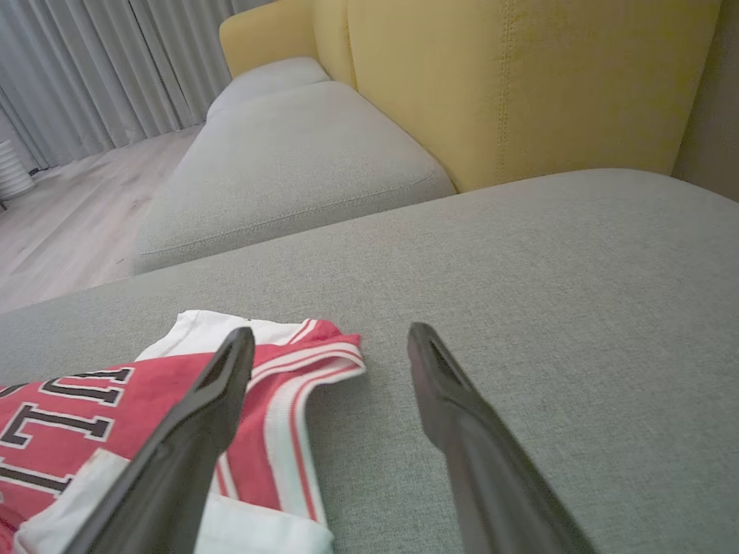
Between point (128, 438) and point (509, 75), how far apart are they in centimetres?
56.3

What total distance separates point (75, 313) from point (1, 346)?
8.0 centimetres

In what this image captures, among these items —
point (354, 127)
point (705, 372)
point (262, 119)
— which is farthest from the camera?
point (262, 119)

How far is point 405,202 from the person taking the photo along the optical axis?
24.19 inches

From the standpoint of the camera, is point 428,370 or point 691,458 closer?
point 428,370

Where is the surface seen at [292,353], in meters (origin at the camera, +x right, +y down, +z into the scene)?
(-0.046, 0.047, 0.224)

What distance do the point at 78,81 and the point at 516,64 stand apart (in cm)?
382.1

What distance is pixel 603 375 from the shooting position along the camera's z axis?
0.731 feet

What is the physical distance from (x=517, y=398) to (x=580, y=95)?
1.496 ft

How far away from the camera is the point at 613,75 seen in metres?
0.51

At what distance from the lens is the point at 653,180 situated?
0.43 metres

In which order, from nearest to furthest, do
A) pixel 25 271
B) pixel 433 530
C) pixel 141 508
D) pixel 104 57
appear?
pixel 141 508
pixel 433 530
pixel 25 271
pixel 104 57

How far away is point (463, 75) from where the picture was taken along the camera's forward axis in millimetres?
577

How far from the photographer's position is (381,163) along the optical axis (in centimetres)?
65.6

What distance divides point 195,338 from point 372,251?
0.18m

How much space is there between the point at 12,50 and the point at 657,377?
14.190 ft

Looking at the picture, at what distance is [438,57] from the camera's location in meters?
0.64

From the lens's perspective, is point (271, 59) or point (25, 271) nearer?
point (25, 271)

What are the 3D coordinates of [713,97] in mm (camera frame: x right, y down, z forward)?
(454, -237, 551)

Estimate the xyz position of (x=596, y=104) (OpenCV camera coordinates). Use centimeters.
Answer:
(28.7, -21.8, 52.7)

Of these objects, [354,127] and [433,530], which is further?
[354,127]

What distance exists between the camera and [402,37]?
0.80 metres

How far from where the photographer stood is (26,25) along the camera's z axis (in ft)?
8.85
